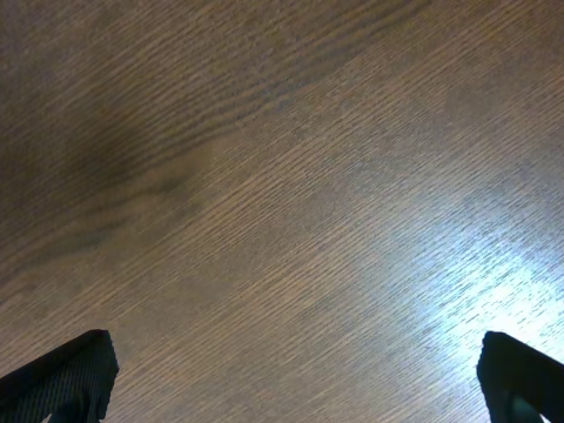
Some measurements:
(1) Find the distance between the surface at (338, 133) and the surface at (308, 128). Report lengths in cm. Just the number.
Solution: 1.7
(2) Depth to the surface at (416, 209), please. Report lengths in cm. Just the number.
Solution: 21.1
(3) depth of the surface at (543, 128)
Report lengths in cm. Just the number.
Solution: 21.0
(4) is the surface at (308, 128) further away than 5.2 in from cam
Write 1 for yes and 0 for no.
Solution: 1
